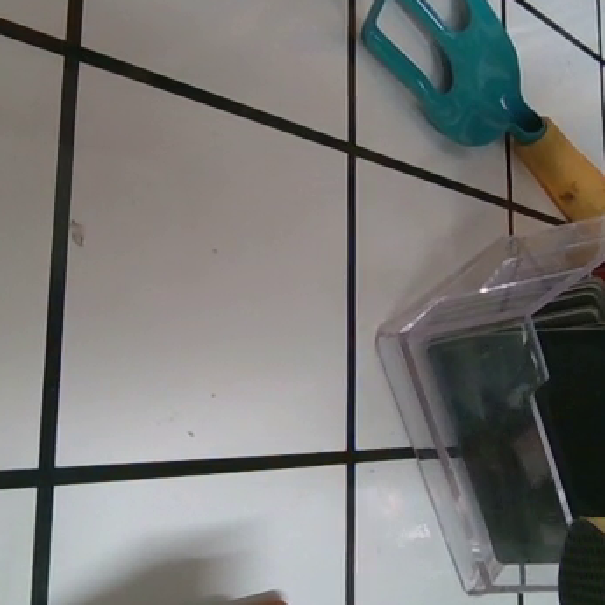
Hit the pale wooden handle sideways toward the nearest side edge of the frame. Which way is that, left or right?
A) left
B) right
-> B)
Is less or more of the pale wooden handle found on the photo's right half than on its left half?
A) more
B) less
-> A)
